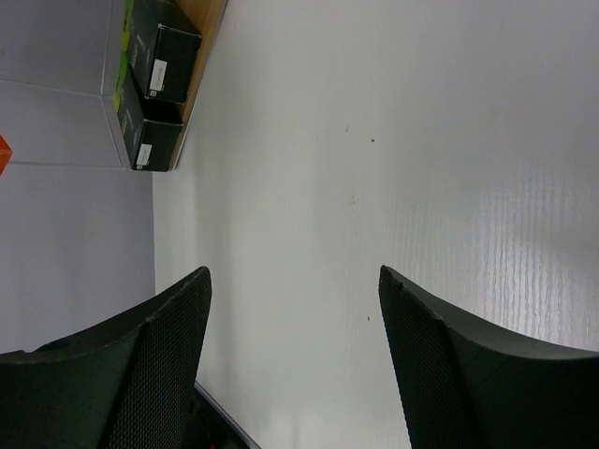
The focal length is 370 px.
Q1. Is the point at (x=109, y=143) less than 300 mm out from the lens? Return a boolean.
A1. False

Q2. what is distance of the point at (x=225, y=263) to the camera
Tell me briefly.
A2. Its depth is about 480 mm.

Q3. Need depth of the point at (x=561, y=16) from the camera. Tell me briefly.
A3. It's about 179 mm away.

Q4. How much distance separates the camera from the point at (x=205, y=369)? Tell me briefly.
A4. 546 mm, roughly.

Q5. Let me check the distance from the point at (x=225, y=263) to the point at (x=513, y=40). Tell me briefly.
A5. That's roughly 384 mm.

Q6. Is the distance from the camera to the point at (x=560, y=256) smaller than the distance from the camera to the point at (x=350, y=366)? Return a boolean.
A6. True

